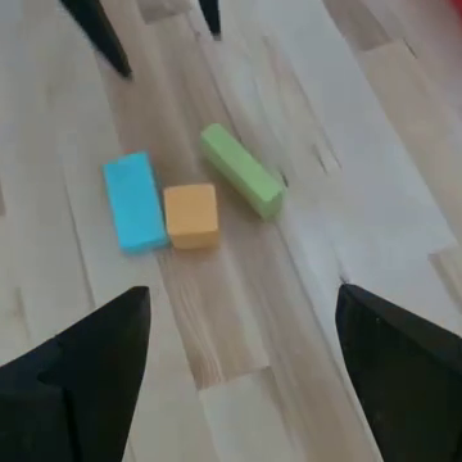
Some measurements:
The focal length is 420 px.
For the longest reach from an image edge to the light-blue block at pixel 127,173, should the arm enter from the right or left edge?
right
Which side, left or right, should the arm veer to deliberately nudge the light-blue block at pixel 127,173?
left
